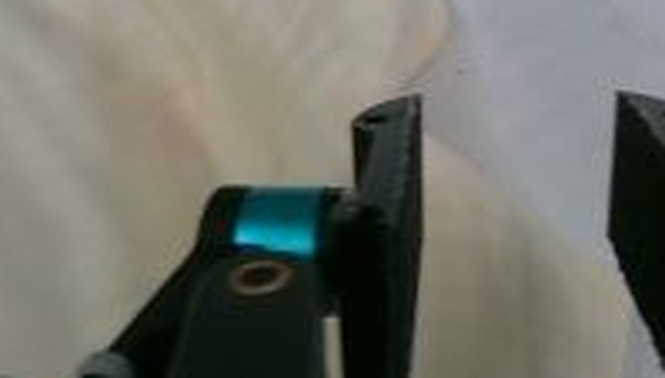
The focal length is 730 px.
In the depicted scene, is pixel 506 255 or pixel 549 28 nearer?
pixel 506 255

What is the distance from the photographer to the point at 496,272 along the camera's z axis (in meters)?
0.155

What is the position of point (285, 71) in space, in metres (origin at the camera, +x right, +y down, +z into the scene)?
(-0.010, -0.027, 0.169)

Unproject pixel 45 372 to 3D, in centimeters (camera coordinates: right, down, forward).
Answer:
(-5.5, 3.6, 15.6)

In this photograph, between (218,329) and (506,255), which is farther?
(506,255)

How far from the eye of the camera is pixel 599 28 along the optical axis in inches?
6.92

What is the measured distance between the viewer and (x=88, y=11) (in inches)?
7.71

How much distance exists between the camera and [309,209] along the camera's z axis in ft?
0.266

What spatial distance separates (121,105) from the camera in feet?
0.592

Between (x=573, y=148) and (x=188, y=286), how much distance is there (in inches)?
4.45

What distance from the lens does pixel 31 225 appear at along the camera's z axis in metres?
0.164

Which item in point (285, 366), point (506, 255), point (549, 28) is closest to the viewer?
point (285, 366)

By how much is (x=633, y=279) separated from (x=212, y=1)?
0.417ft

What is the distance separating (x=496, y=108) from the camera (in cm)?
17.3

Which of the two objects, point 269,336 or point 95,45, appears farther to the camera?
point 95,45

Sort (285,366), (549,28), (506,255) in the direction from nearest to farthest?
(285,366) → (506,255) → (549,28)

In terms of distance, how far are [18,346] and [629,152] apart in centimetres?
12.8

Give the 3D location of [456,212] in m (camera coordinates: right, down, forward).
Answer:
(0.028, 0.005, 0.163)

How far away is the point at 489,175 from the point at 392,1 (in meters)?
0.047

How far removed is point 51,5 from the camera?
19.8 centimetres

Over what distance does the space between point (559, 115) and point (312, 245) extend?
0.108 m

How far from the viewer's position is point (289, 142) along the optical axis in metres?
0.165

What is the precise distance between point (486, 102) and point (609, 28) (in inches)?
1.51
